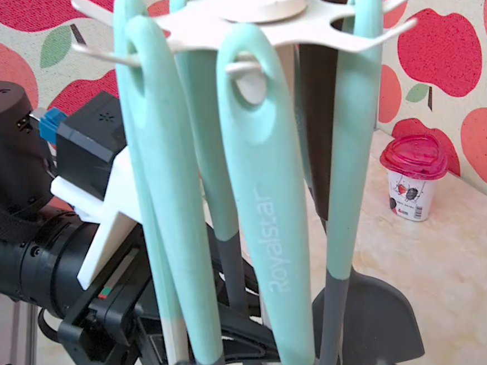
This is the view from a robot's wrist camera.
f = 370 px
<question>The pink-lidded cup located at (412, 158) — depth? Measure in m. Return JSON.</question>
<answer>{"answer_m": 0.558}</answer>
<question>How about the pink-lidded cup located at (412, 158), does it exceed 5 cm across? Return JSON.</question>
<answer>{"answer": true}</answer>
